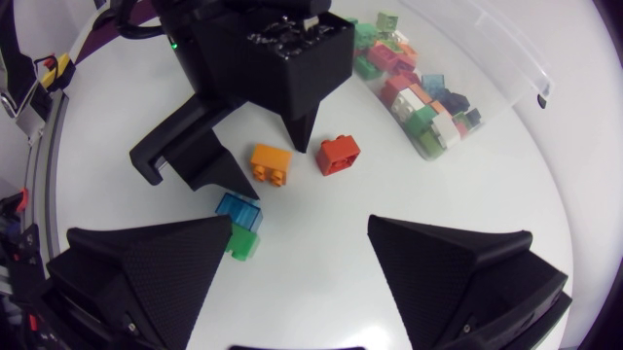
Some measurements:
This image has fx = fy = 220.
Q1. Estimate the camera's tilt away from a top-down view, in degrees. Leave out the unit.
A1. 25

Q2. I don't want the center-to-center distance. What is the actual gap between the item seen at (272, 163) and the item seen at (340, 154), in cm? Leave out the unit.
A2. 2.7

